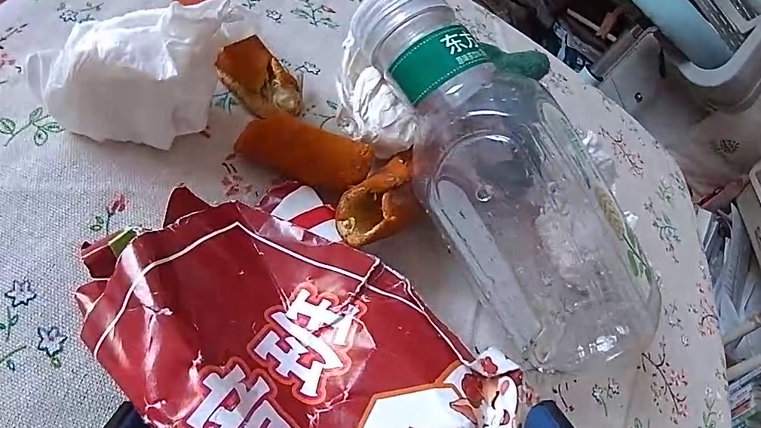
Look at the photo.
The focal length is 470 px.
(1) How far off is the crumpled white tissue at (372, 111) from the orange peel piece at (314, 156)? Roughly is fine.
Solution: 3 cm
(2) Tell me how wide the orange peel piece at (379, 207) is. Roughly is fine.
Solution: 2 cm
